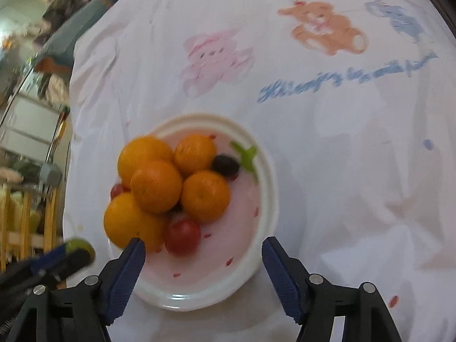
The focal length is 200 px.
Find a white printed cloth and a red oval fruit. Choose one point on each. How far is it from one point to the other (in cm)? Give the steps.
White printed cloth: at (346, 74), depth ≈ 13.8 cm
Red oval fruit: at (181, 235), depth ≈ 16.7 cm
Gap across the image ≈ 22.8 cm
Depth gap = 16.7 - 13.8 = 2.9 cm
Straight-line distance = √(gap across the image² + depth gap²) = √(22.8² + 2.9²) = 23.0 cm
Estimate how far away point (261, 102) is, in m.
0.179
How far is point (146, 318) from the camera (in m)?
0.181
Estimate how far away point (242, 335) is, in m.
0.134
